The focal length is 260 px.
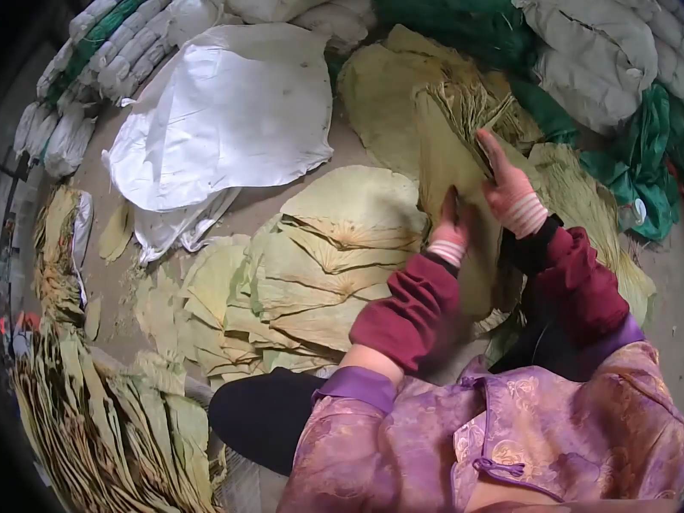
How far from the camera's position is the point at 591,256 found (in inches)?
8.19

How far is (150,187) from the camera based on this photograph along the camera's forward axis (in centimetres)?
83.2

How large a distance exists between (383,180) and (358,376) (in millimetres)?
587

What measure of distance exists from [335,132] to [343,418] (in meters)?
0.847

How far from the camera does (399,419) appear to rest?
20.7cm

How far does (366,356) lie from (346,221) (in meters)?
0.446

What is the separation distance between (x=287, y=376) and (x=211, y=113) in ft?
3.073

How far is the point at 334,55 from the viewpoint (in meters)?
0.835

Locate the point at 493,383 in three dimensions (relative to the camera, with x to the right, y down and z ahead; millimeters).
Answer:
(144, 126, 205)

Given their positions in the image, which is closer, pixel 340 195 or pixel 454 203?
pixel 454 203

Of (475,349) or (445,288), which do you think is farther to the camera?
(475,349)

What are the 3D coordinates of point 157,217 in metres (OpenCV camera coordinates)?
(-0.739, -0.148, 0.854)

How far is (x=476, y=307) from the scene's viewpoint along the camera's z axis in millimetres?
459

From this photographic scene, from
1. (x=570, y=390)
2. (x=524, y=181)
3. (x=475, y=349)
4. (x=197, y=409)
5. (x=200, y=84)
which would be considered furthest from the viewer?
(x=200, y=84)

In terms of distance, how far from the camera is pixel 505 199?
0.896ft

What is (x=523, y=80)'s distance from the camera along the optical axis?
72.9 centimetres

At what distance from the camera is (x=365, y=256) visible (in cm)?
67.3

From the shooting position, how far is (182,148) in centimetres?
82.2

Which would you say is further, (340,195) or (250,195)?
(250,195)

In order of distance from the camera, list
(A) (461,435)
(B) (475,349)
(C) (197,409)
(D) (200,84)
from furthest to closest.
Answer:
(D) (200,84)
(B) (475,349)
(C) (197,409)
(A) (461,435)

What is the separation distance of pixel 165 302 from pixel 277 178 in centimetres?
64.3

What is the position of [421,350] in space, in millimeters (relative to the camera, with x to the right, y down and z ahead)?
(106, 129, 332)

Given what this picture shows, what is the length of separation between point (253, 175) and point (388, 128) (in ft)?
1.518
